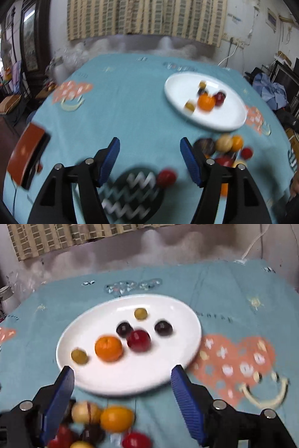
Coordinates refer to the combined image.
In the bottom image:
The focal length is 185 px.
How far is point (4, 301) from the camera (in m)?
0.936
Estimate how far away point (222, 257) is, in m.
0.925
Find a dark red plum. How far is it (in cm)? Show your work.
Pixel: (139, 340)
Endpoints: (127, 343), (150, 338)
Apparent size = sqrt((150 - 127)**2 + (343 - 338)**2) = 24 px
Actual size ~ 3.8 cm
Distance from the camera = focal length * actual size / apparent size = 185 * 3.8 / 24 = 29.3 cm
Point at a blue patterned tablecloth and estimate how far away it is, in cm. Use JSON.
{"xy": [231, 300], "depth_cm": 35.4}
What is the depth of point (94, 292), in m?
0.551
